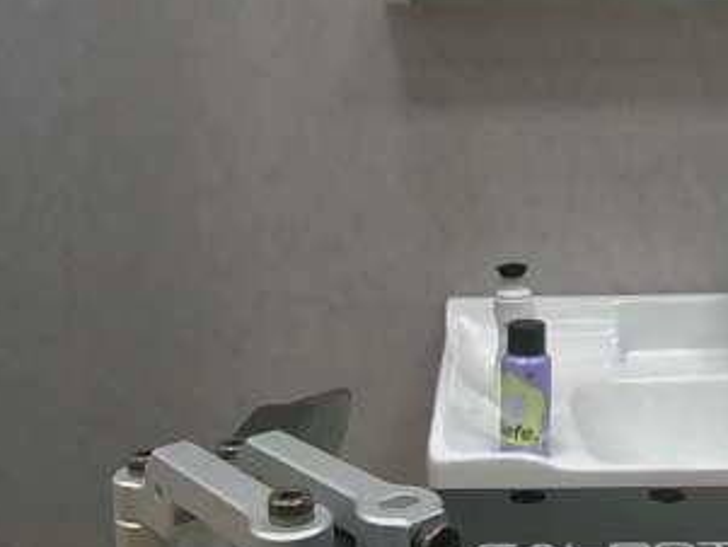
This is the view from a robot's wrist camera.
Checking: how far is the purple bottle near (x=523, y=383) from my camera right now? About 80.9 cm
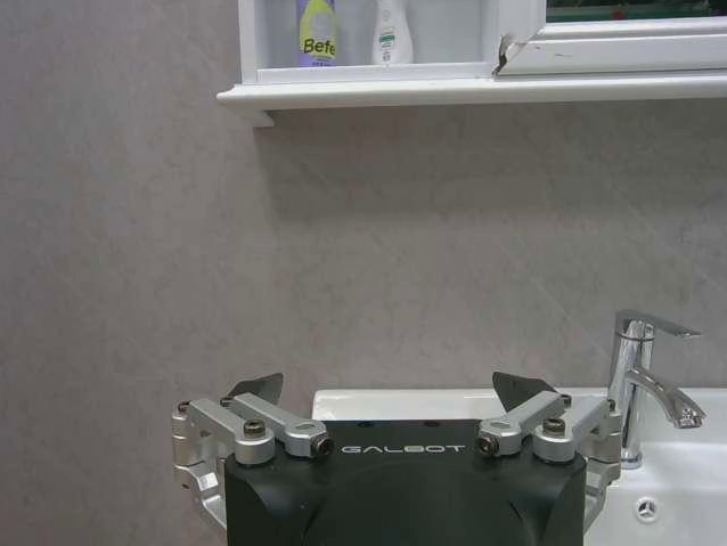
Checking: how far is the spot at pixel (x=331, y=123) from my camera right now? About 58.4 cm
